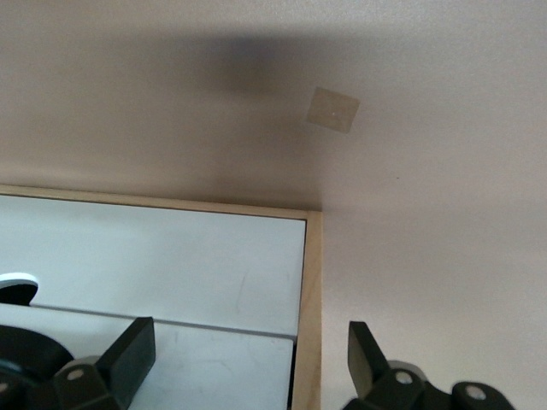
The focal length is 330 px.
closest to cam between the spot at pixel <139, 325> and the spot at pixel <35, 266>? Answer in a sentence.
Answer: Measured from the camera, the closer of the spot at pixel <139, 325> and the spot at pixel <35, 266> is the spot at pixel <139, 325>.
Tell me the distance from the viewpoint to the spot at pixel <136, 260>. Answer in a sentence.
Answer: The spot at pixel <136, 260> is at a depth of 20.5 centimetres.
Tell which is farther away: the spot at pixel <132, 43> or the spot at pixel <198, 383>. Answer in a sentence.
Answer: Given the spot at pixel <132, 43> and the spot at pixel <198, 383>, the farther one from the lens is the spot at pixel <132, 43>.
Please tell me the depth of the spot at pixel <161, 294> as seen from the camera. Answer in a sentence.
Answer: From where the picture was taken, the spot at pixel <161, 294> is about 18.6 centimetres away.
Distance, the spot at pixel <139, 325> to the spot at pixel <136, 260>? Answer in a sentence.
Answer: The estimated distance from the spot at pixel <136, 260> to the spot at pixel <139, 325> is 7.5 centimetres.
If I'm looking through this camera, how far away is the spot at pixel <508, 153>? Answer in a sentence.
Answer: The image puts the spot at pixel <508, 153> at a depth of 21.0 centimetres.
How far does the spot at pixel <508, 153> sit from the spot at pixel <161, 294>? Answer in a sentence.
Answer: The 3D distance between the spot at pixel <161, 294> and the spot at pixel <508, 153> comes to 23.1 centimetres.
